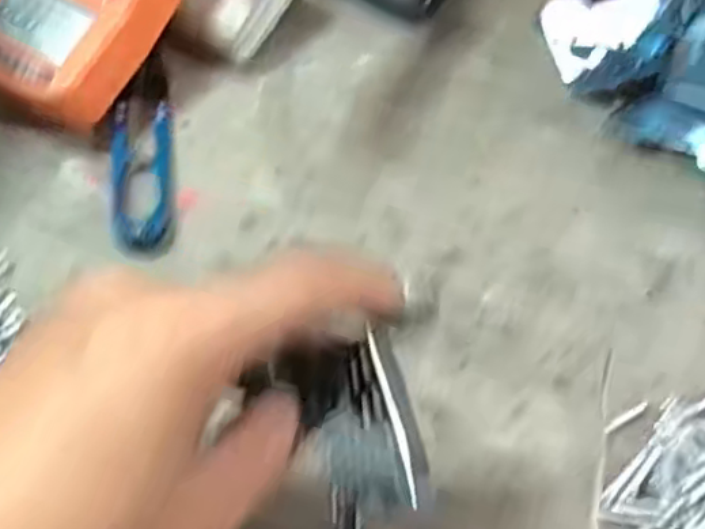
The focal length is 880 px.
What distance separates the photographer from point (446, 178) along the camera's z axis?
386mm

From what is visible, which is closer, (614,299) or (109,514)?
(109,514)

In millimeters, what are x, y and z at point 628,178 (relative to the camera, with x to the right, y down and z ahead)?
(125, -39, 395)

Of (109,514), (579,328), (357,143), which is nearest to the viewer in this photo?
(109,514)

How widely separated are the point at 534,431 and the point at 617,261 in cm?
8.9

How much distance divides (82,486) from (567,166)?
0.910 feet

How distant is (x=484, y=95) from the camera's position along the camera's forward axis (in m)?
0.419

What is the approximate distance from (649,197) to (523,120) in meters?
0.069

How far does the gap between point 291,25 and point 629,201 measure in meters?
0.185

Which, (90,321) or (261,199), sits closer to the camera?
(90,321)

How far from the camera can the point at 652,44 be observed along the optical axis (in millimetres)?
415

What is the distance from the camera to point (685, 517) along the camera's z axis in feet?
0.977

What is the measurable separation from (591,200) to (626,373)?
84 mm

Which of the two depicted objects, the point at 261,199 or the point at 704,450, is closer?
the point at 704,450

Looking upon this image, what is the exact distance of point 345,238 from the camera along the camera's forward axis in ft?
1.199

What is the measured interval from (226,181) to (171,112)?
47 millimetres

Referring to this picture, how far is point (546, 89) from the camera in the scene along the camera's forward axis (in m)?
0.423

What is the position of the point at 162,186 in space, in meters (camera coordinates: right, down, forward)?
(-0.079, -0.032, 0.369)

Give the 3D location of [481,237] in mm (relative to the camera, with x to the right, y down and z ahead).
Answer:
(55, -12, 370)

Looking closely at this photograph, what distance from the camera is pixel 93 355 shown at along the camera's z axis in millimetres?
187

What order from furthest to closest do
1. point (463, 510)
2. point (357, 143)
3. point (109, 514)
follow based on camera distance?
point (357, 143) → point (463, 510) → point (109, 514)

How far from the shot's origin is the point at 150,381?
187 mm

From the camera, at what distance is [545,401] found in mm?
330
